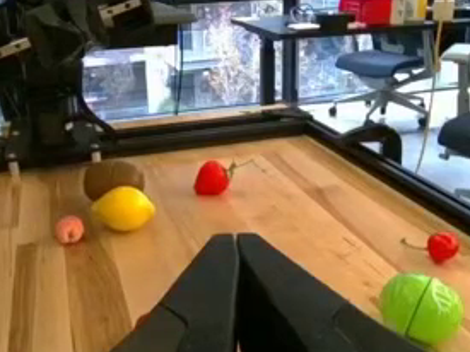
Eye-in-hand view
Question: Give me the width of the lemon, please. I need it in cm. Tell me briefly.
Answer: Something like 4.5 centimeters.

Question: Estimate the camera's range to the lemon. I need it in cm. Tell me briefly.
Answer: Maybe 51.4 centimeters.

